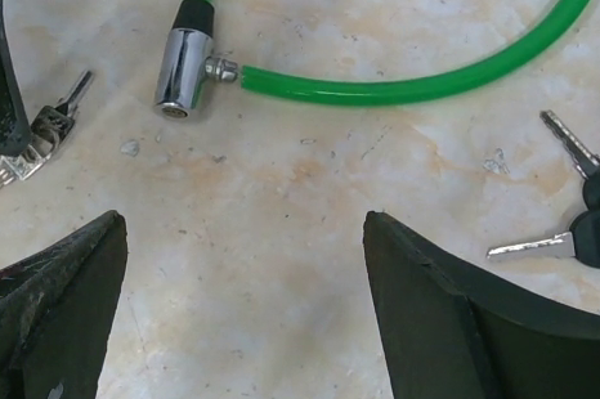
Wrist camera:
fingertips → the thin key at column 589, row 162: 0.174 metres
